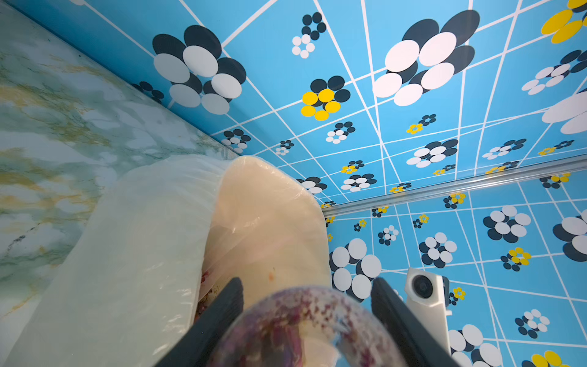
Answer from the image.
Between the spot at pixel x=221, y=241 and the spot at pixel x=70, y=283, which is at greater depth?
The spot at pixel x=221, y=241.
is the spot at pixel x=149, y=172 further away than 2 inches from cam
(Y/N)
Y.
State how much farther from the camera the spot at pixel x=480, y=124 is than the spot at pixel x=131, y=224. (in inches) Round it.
15 inches.
